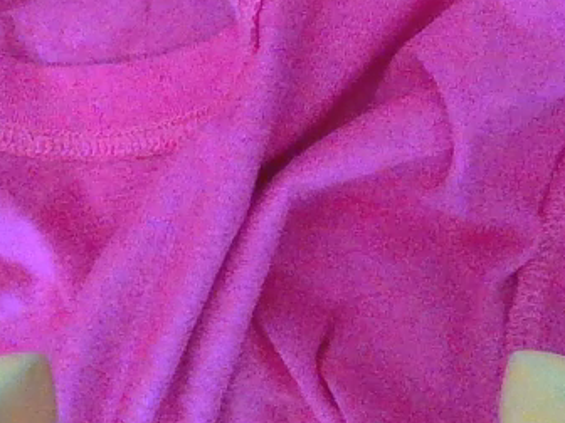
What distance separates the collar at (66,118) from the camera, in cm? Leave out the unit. 18.0
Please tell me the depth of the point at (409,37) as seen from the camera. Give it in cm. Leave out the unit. 15.7
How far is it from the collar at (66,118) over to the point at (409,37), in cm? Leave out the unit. 9.5
